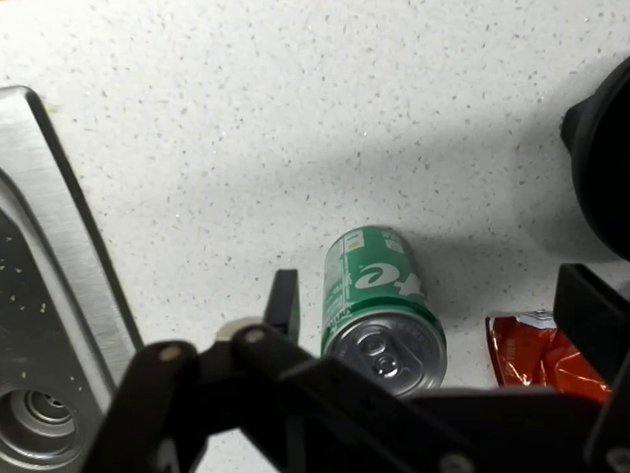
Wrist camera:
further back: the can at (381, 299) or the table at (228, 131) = table
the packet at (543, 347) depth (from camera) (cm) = 29.5
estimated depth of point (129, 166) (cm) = 28.7
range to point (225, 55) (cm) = 26.3
